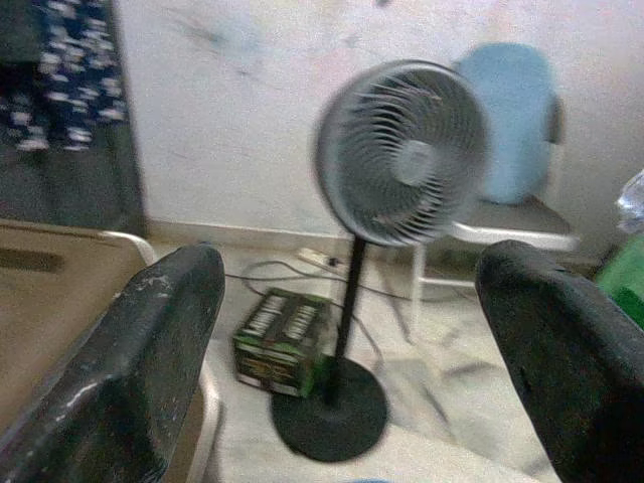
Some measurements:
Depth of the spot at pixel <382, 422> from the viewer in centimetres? Approximately 95.3 cm.
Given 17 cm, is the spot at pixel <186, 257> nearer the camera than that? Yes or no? yes
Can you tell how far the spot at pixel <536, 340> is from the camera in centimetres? Somewhere near 7.5 cm.
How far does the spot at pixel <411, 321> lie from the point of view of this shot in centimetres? 122.0 cm from the camera.
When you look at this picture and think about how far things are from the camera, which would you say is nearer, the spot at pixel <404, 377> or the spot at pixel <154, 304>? The spot at pixel <154, 304> is closer.
